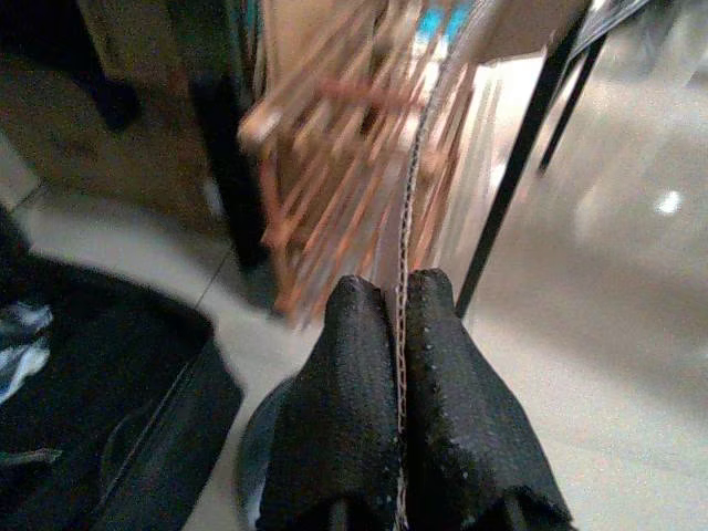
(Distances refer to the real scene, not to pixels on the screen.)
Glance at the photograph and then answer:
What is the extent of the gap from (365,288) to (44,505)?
609 millimetres

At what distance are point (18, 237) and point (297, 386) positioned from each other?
106.9cm

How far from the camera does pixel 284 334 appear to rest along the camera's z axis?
2.814ft

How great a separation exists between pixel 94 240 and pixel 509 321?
35.90 inches

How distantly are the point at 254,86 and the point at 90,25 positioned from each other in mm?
282

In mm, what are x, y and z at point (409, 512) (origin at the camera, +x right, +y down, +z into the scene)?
(8, 36, 63)

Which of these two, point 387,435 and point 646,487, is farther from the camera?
point 646,487

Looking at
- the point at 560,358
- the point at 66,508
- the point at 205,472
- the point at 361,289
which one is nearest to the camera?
the point at 361,289

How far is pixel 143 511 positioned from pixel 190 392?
0.141 m

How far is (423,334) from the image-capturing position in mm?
73

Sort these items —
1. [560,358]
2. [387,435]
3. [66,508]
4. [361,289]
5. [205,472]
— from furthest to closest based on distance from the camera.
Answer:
[560,358], [205,472], [66,508], [361,289], [387,435]

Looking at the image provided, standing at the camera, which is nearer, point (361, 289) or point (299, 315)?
point (361, 289)

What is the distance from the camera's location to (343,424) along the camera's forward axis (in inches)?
2.28

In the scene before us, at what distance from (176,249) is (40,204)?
396mm

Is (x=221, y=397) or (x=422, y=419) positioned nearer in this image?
(x=422, y=419)

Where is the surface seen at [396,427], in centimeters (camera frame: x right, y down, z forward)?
(0.6, 2.3, 6.1)

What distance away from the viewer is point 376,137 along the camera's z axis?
526 mm

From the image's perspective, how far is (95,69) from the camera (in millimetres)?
681

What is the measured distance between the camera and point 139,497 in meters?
0.506

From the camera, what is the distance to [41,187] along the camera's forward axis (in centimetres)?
108.0

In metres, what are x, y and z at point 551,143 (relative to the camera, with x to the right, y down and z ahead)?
(0.497, -0.290, 1.108)

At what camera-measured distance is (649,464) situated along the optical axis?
720 millimetres

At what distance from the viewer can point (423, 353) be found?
0.069 meters
